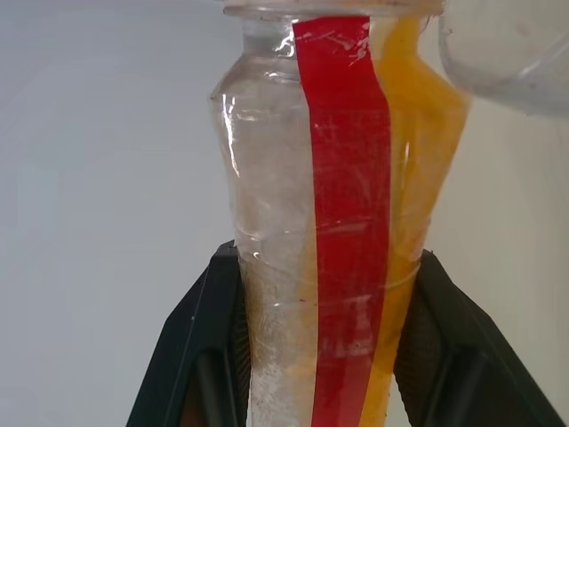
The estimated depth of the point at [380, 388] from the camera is 8 centimetres.
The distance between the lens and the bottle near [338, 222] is 6 centimetres.
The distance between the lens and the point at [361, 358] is 7 centimetres.
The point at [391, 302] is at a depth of 7 centimetres.
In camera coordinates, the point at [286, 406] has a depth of 8 centimetres.
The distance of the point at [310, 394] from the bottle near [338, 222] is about 4 centimetres.
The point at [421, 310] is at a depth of 6 centimetres.
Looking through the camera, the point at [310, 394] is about 8 centimetres away.
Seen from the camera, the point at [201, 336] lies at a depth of 6 centimetres.
